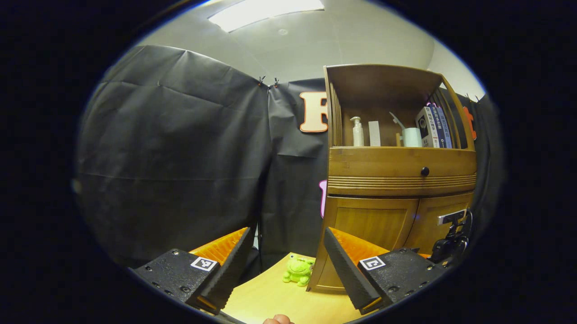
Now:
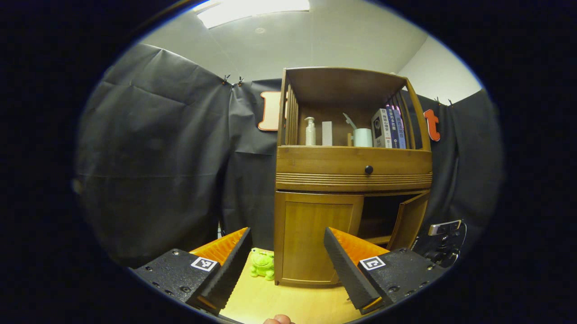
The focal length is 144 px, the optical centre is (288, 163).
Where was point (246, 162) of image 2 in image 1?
[289, 165]
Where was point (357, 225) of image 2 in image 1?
[408, 231]
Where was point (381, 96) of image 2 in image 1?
[421, 93]
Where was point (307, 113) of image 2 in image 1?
[350, 113]
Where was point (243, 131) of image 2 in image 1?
[285, 133]
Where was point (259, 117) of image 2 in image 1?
[300, 119]
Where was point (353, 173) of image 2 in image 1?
[408, 176]
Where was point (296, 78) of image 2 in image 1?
[337, 76]
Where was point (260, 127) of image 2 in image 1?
[302, 128]
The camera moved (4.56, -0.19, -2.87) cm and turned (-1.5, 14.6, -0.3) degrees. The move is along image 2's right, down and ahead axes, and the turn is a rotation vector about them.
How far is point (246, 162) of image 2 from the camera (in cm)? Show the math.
Same point in image 1: (289, 165)
Lens distortion: small
With the camera's turn undone = (289, 165) rotated by (1.5, -14.6, 0.3) degrees = (252, 161)
Shift in x = 252 - 246 = 6 px, too small to triangulate
Depth by eye ≈ 78.5 cm
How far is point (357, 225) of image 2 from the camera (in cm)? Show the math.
Same point in image 1: (408, 231)
Lens distortion: too large to triangulate
Depth by eye ≈ 36.4 cm
